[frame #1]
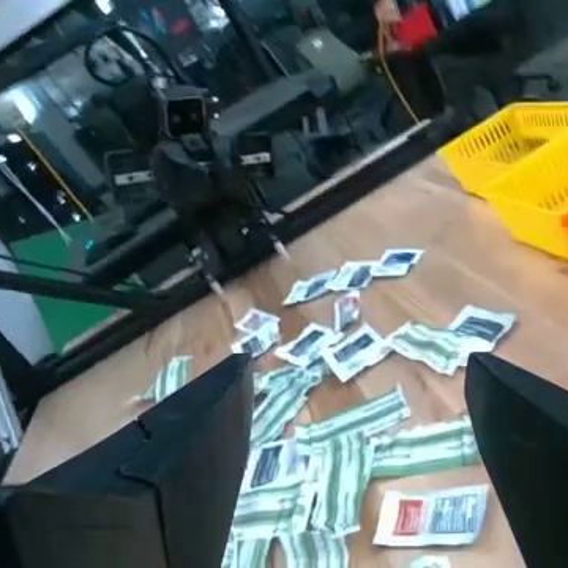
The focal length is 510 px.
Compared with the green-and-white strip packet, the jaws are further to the left in the image.
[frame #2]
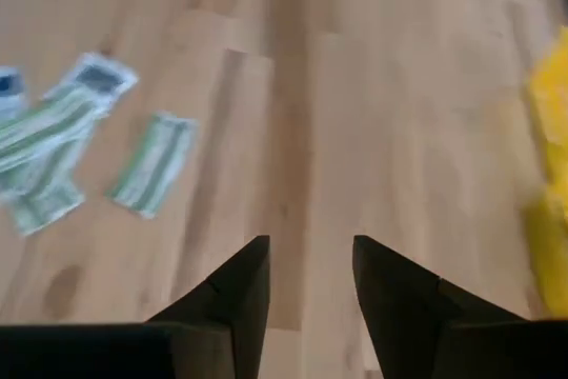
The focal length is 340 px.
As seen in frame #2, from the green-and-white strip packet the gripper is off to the right.
